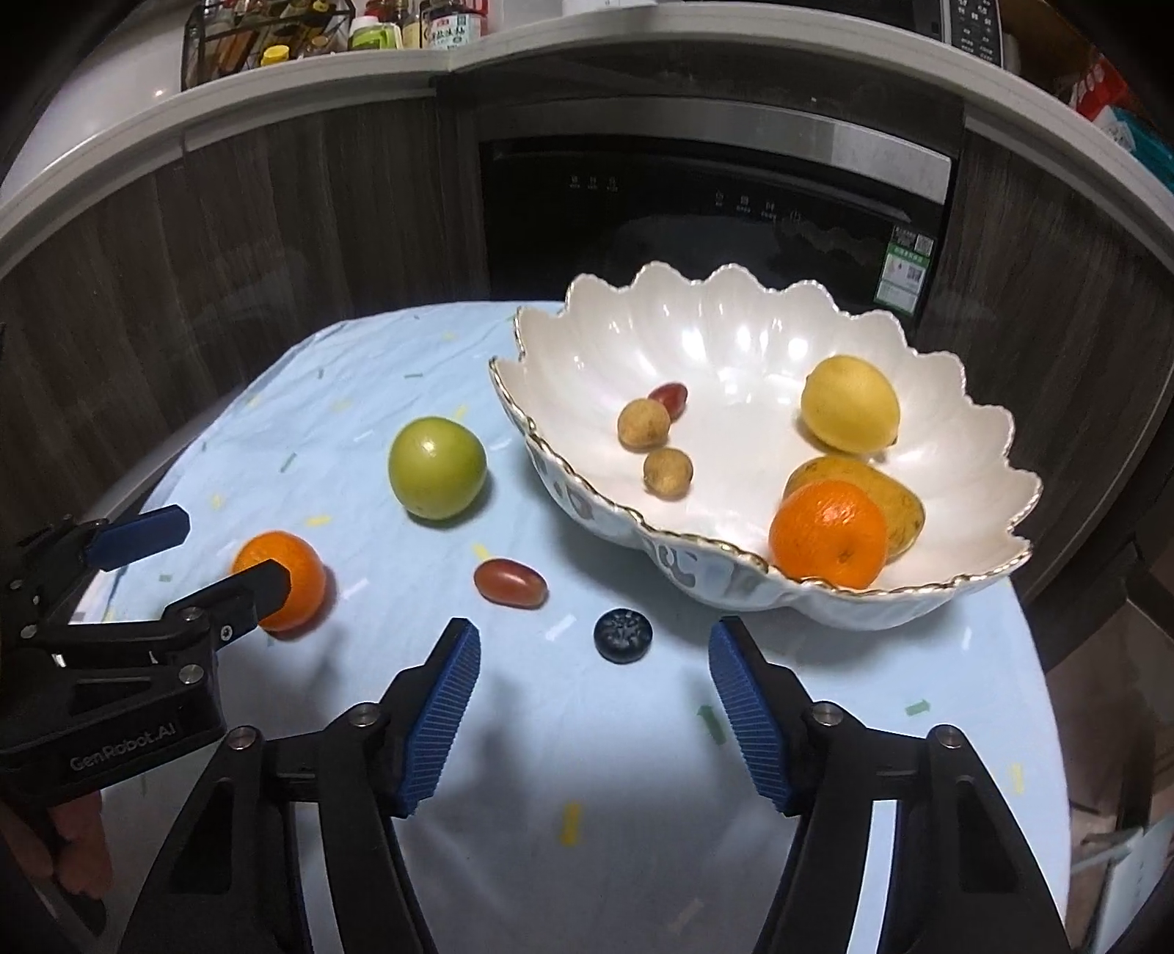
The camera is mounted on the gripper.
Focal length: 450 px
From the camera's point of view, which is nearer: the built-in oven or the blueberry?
the blueberry
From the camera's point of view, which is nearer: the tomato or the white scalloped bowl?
the tomato
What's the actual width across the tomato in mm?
approximately 19mm
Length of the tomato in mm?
approximately 32mm
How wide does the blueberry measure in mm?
approximately 22mm
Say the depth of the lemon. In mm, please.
approximately 213mm
